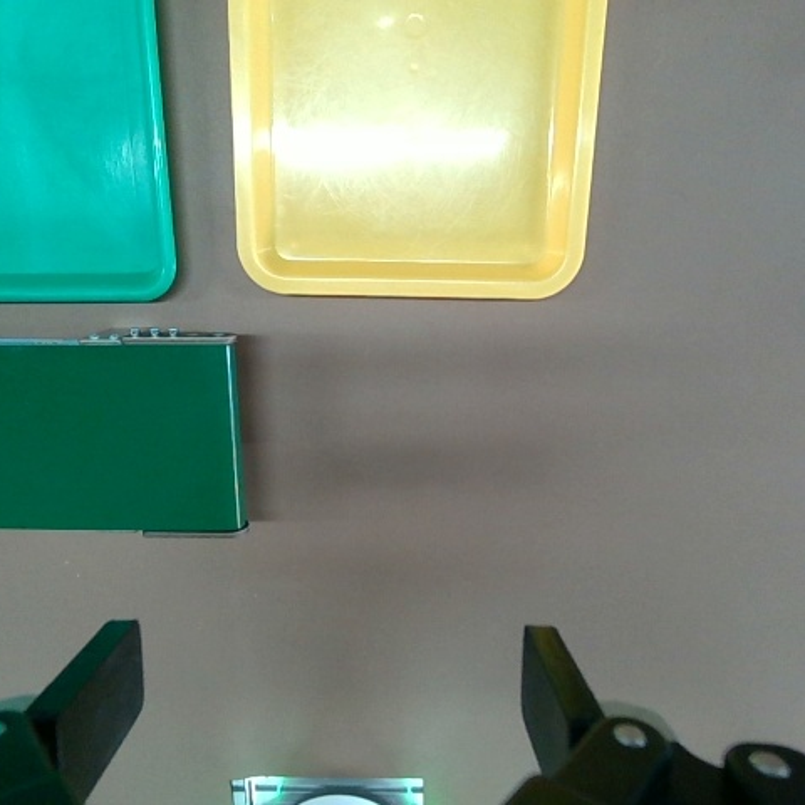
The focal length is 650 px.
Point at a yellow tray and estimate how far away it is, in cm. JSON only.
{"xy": [420, 151], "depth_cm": 49.9}
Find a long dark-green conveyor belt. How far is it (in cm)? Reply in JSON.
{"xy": [34, 433], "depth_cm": 49.7}
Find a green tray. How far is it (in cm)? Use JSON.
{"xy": [9, 151], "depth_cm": 50.6}
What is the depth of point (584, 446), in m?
0.560
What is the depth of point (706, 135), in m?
0.492
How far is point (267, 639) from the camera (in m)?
0.617
